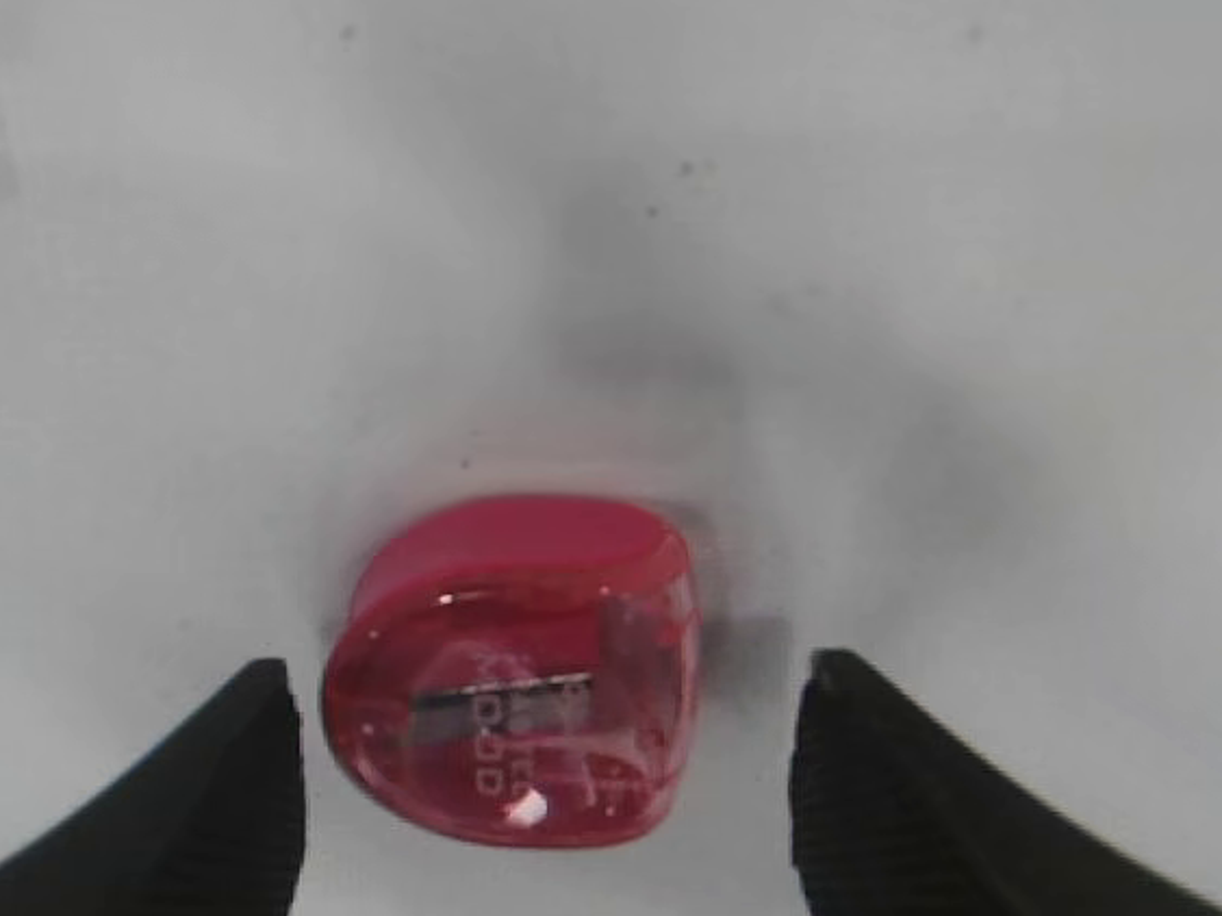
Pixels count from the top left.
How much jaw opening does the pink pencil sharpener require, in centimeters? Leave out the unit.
3.9
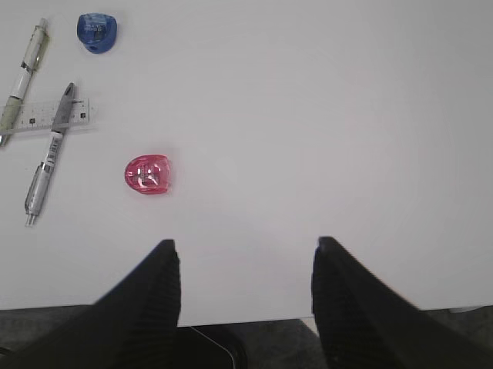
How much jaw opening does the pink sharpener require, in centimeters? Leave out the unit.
4.2
